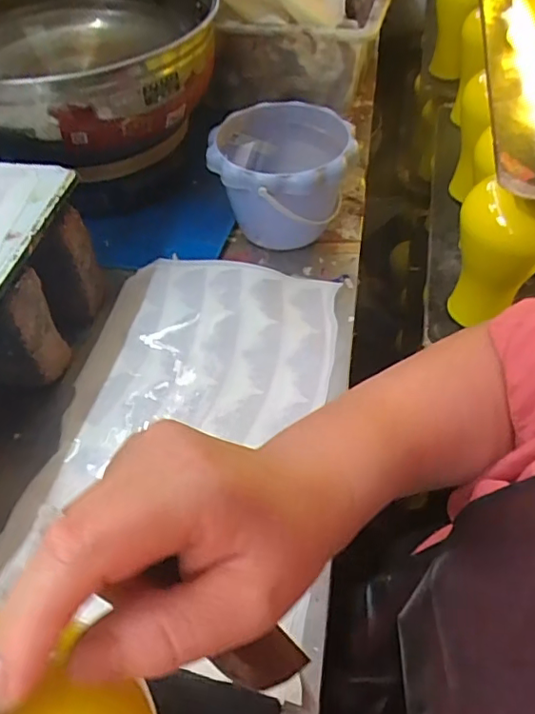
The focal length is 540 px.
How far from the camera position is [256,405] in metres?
0.503

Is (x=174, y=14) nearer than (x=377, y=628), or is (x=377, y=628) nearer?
(x=377, y=628)

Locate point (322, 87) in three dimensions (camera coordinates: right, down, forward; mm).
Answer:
(93, -459, 923)

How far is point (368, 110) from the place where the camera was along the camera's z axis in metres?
1.004

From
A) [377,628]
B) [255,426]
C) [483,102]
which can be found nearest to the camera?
[377,628]

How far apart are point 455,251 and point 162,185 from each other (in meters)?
0.421

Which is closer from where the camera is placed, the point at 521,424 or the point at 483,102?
the point at 521,424

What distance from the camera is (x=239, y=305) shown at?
581 millimetres

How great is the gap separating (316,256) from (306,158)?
143 mm

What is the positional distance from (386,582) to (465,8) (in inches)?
42.41

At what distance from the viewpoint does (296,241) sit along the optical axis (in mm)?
648

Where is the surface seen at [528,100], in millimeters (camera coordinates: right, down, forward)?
(276, -271, 574)

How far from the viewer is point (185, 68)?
526 millimetres

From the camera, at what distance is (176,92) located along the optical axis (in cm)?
54.9

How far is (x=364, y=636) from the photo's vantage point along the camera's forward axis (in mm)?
408

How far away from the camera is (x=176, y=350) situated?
1.777 feet

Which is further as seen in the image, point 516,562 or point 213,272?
point 213,272

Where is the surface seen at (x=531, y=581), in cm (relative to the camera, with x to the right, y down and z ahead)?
(10.2, 8.7, 21.0)

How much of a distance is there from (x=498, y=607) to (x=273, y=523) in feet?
0.360

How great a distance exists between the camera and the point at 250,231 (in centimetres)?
64.8

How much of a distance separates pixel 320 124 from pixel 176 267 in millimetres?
246

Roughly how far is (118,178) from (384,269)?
82.3 centimetres

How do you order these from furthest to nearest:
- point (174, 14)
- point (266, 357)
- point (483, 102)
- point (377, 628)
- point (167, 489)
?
point (483, 102) → point (174, 14) → point (266, 357) → point (377, 628) → point (167, 489)
